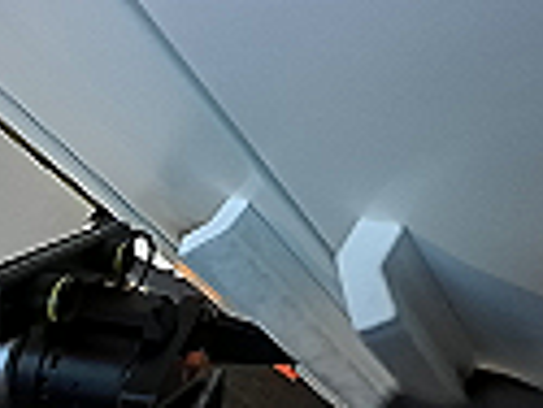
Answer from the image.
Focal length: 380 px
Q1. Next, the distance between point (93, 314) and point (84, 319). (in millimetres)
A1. 4 mm

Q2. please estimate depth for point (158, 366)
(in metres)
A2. 0.184 m

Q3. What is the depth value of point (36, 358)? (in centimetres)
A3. 17.8 cm

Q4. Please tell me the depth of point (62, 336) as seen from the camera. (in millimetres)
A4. 185 mm

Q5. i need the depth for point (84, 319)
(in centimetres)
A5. 18.6 cm

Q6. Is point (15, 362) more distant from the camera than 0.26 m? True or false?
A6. False

